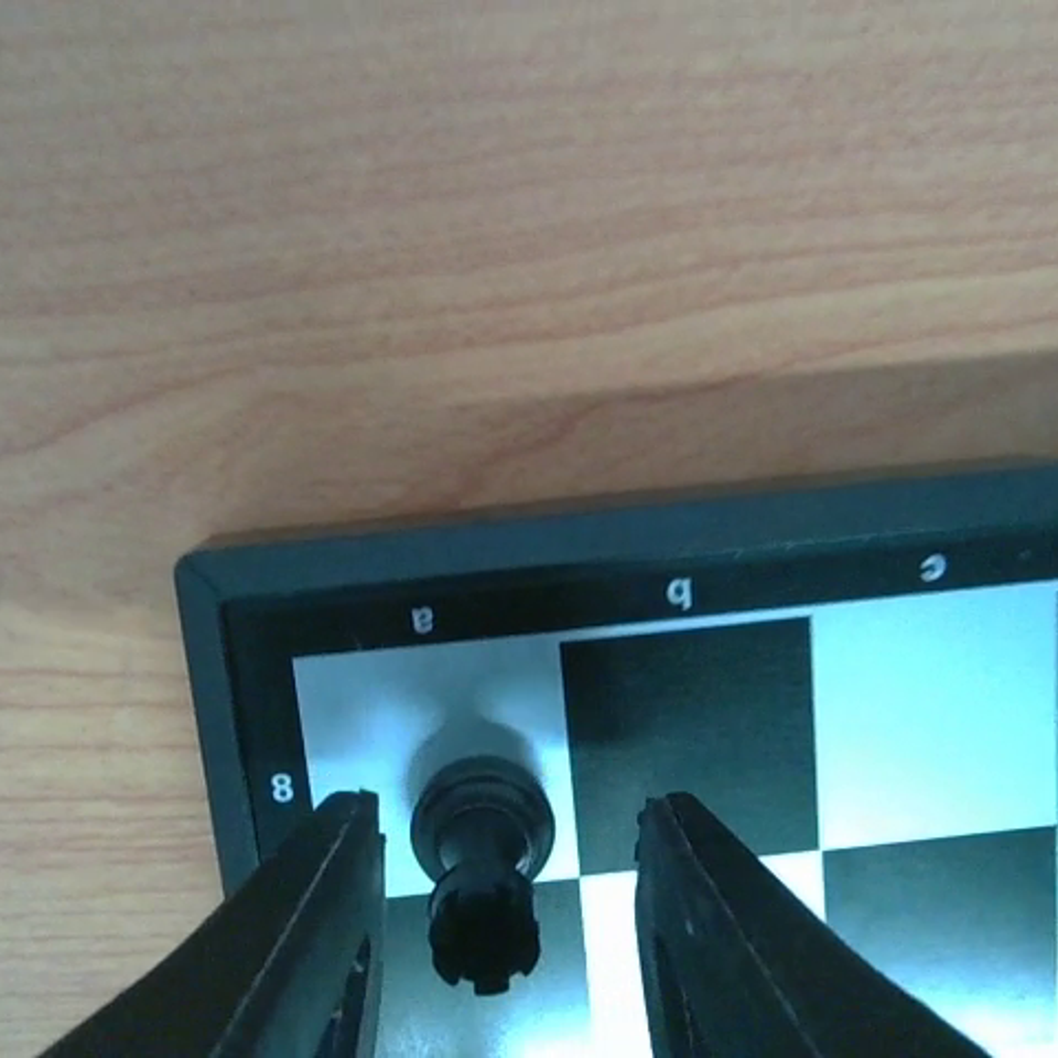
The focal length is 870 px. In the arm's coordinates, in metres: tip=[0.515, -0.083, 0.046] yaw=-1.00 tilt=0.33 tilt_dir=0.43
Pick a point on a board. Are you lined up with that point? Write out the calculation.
Board: at (935, 688)
Going straight down, the gripper lands at: (512, 846)
Offset right in the picture ≈ 0.054 m
Offset up in the picture ≈ 0.013 m
Picture right, in the arm's axes = (cos(yaw), sin(yaw)) = (cos(-1.00), sin(-1.00)) = (0.540, -0.841)
Picture up, in the arm's axes = (-sin(yaw), cos(yaw)) = (0.841, 0.540)
Move = offset right · picture right + offset up · picture up = 0.054 · (0.540, -0.841) + 0.013 · (0.841, 0.540) = (0.040, -0.038) m
Target = tip + move = (0.515, -0.083) + (0.040, -0.038) = (0.555, -0.121) m
Distance to move = √(0.040² + (-0.038)²) = 0.055 m
Lined up (within 0.02 m)? 0.055 ≥ 0.02, so no
